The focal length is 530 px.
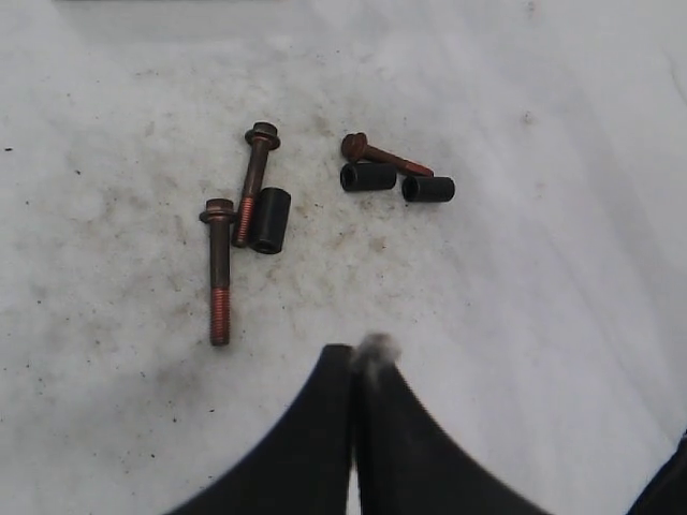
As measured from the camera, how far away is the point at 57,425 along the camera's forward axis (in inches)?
8.54

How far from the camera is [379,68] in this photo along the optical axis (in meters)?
0.391

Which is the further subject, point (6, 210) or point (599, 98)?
point (599, 98)

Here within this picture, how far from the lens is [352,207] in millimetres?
334

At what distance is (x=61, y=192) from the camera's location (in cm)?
24.8

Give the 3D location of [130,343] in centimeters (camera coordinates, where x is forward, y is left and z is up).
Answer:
(24.1, 9.7, -4.9)

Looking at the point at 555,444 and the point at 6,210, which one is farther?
the point at 555,444

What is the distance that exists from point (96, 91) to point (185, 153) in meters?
0.052

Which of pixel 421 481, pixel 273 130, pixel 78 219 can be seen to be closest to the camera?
pixel 421 481

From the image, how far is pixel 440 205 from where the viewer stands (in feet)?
1.232

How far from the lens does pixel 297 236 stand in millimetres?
306

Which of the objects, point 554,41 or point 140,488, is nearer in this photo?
point 140,488

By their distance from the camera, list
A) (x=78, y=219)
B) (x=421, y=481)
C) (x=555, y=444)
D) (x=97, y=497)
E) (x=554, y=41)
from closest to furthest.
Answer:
(x=421, y=481) → (x=97, y=497) → (x=78, y=219) → (x=555, y=444) → (x=554, y=41)

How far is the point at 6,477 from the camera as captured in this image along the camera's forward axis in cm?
20.3

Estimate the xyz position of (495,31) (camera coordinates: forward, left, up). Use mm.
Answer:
(487, -138, 185)

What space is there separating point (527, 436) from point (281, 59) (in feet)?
0.953

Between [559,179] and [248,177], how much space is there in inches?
11.47

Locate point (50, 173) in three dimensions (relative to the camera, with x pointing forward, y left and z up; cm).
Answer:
(24.8, 13.6, 2.8)

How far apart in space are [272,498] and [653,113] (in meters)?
0.659

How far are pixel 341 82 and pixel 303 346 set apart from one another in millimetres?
185

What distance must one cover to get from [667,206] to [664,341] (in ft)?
0.504

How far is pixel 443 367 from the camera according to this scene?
1.075 ft

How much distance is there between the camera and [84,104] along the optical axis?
0.878 ft
